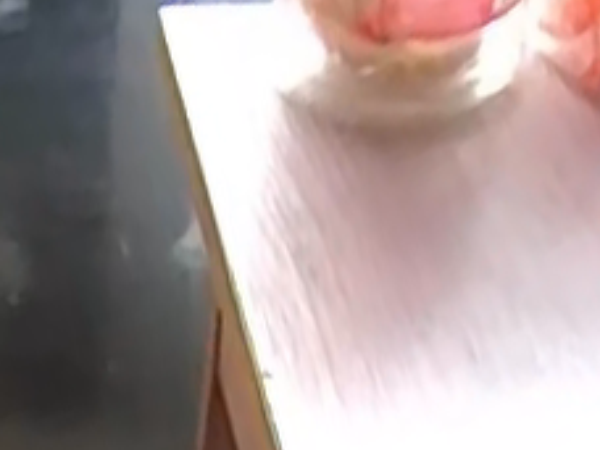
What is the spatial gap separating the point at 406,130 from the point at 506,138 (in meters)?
0.04

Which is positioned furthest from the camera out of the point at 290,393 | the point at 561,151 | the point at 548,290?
the point at 561,151

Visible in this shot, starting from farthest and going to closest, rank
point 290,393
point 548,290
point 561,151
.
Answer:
1. point 561,151
2. point 548,290
3. point 290,393

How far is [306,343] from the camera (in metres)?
0.51

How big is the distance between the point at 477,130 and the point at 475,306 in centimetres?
10.4

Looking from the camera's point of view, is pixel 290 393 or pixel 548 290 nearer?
pixel 290 393

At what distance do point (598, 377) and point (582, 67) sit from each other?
170 millimetres

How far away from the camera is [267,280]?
21.04 inches

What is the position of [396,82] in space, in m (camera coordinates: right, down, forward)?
(0.037, -0.055, 0.615)

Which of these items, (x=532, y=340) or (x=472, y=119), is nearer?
(x=532, y=340)

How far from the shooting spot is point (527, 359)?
53.0 centimetres

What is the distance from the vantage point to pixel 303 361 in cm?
51.0

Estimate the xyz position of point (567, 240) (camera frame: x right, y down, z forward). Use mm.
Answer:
(96, 5, 584)

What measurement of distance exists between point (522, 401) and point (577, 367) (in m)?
0.03

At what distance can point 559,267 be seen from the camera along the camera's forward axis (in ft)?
1.87

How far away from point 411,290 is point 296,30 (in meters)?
0.15

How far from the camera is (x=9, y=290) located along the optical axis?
1398 millimetres

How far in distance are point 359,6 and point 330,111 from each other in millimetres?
44

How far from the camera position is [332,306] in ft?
1.73

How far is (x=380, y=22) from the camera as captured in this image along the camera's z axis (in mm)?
592

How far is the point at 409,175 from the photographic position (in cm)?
60.5

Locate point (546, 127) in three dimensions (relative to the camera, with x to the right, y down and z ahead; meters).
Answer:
(0.096, -0.039, 0.631)

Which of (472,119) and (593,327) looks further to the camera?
(472,119)
